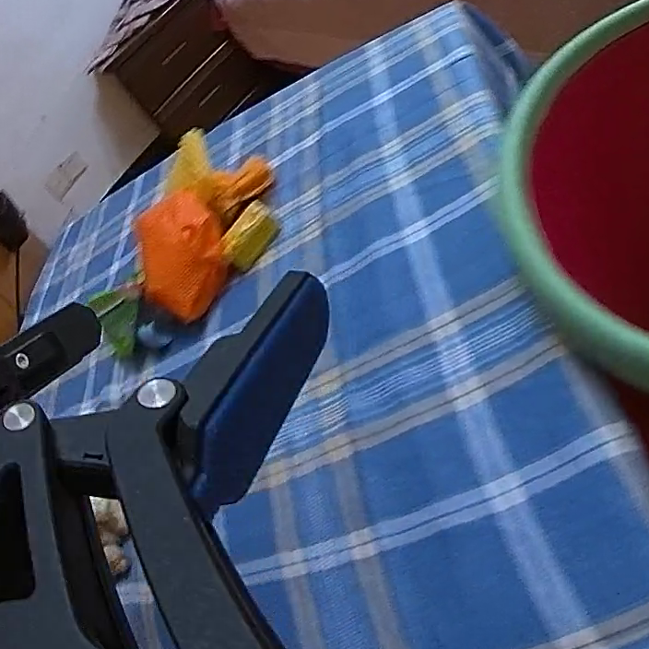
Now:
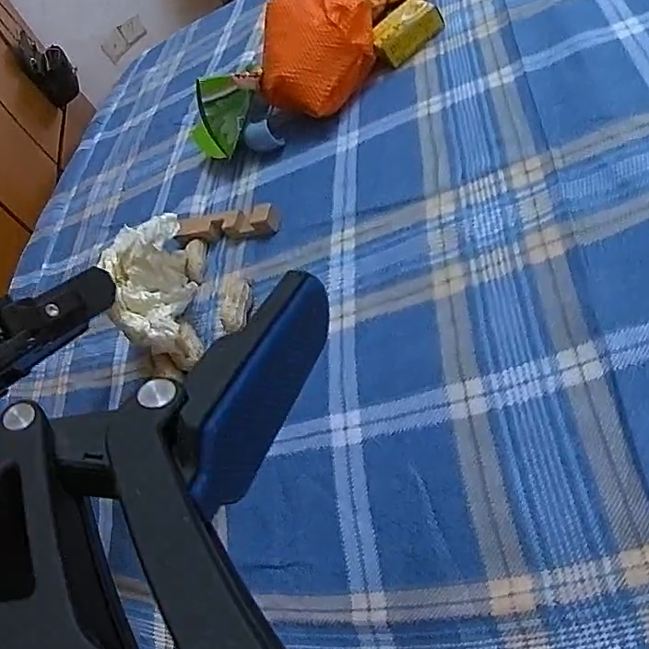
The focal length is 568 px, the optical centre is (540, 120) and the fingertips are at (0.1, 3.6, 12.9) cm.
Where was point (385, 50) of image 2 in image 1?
[233, 258]
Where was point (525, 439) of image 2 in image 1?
[331, 595]
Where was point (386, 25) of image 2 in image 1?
[233, 233]
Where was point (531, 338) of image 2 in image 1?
[331, 522]
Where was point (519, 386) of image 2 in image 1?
[325, 557]
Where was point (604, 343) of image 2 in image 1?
[377, 529]
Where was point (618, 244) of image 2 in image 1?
[386, 450]
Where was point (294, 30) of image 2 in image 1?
[158, 248]
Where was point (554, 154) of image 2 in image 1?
[346, 367]
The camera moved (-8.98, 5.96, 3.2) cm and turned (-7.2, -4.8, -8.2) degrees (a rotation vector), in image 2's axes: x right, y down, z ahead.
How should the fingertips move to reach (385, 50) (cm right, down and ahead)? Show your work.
In image 1: (233, 258)
Lens distortion: too large to triangulate
Depth by eye ≈ 30.7 cm
Right of the camera ≈ -8.7 cm
Down from the camera ≈ -3.9 cm
From the fingertips = (right, down, depth) - fingertips = (-8.7, -3.9, 30.7) - (0.1, 3.6, 12.9) = (-8.8, -7.5, 17.8) cm
Between the fingers? no
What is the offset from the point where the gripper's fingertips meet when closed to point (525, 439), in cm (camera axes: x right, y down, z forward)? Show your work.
In image 1: (331, 595)
Lens distortion: too large to triangulate
Depth by eye ≈ 15.2 cm
Right of the camera ≈ -0.5 cm
Down from the camera ≈ 9.6 cm
From the fingertips = (right, down, depth) - fingertips = (-0.5, 9.6, 15.2) - (0.1, 3.6, 12.9) = (-0.6, 6.0, 2.3) cm
Between the fingers? no
